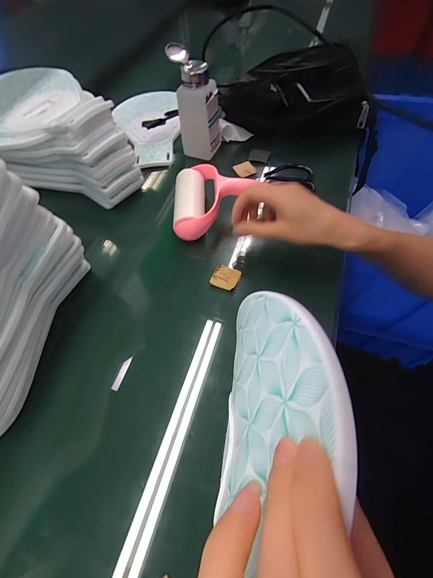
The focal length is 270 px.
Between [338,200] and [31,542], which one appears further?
[31,542]

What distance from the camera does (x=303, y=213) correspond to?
0.933ft

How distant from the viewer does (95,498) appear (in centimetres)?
88.3

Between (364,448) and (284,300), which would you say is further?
(364,448)

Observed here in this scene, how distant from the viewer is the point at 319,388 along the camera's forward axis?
0.107m

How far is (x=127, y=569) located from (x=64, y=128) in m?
1.095

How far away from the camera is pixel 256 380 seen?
0.156 meters

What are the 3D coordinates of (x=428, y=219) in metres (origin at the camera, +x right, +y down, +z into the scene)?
(0.589, -0.193, 0.747)

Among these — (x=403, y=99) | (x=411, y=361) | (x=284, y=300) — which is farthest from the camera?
(x=411, y=361)

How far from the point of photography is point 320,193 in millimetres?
603

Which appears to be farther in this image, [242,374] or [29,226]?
[29,226]

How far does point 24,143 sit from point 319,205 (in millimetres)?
393

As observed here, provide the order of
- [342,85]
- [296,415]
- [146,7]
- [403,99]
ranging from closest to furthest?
[296,415]
[342,85]
[403,99]
[146,7]

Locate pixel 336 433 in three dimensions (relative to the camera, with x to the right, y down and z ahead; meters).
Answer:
(0.042, 0.050, 0.093)

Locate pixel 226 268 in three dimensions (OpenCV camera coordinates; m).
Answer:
(0.014, -0.026, 0.352)

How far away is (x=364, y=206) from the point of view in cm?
74.3

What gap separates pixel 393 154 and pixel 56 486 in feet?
4.617

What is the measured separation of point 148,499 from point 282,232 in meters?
1.005

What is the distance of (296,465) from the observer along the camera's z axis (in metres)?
0.094

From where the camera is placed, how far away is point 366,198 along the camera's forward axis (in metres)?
0.771

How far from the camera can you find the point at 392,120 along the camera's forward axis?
0.665m

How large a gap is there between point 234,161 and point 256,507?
0.544 m

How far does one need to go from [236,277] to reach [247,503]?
0.269m
